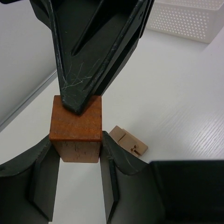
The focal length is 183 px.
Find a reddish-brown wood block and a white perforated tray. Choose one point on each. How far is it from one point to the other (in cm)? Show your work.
Reddish-brown wood block: pixel (75, 126), depth ≈ 10.5 cm
White perforated tray: pixel (189, 19), depth ≈ 48.7 cm
Gap in the image plane ≈ 38.1 cm
Depth gap = 48.7 - 10.5 = 38.2 cm
Straight-line distance = √(gap in the image plane² + depth gap²) = √(38.1² + 38.2²) = 54.0 cm
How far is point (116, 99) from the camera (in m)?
0.52
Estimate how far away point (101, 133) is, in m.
0.10
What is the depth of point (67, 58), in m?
0.11
